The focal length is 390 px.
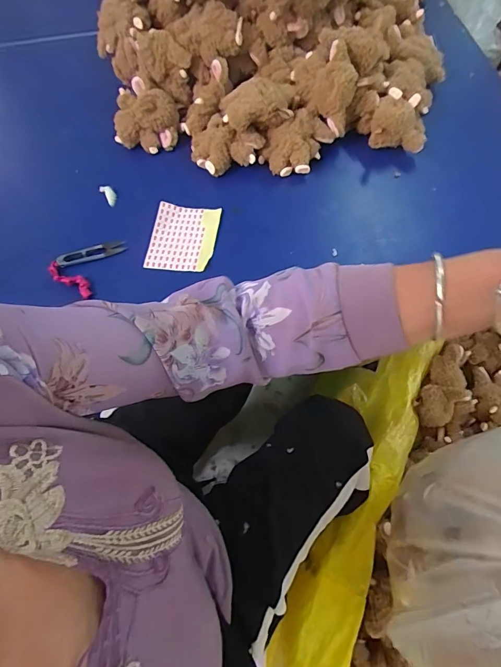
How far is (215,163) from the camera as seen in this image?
63.3 cm

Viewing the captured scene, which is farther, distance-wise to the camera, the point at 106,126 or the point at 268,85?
the point at 106,126

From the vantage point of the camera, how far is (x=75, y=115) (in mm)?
731

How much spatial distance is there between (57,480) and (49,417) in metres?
0.04

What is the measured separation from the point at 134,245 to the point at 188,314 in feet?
1.11

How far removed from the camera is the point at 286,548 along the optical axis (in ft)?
1.69

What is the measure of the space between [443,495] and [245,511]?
258 millimetres

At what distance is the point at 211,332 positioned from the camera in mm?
311

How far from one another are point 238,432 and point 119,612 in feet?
2.48

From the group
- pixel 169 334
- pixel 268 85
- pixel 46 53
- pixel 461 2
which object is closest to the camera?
pixel 169 334

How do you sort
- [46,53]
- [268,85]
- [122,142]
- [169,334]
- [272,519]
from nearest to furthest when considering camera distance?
[169,334]
[272,519]
[268,85]
[122,142]
[46,53]

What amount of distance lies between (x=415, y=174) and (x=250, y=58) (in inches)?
13.52

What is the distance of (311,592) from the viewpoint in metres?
0.58

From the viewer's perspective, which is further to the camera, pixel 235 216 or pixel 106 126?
pixel 106 126

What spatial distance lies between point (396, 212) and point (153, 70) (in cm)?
47.0

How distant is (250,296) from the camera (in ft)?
1.05

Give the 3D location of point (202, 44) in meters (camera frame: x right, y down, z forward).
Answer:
(-0.079, -0.474, 0.638)

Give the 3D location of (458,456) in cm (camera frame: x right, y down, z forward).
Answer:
(23.7, 14.0, 44.3)

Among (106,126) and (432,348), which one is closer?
(106,126)

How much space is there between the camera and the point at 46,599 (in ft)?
0.69

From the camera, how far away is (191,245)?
1.949 feet

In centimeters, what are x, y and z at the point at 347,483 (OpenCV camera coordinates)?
(13.1, 20.3, 52.6)

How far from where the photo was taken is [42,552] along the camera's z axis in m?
0.21
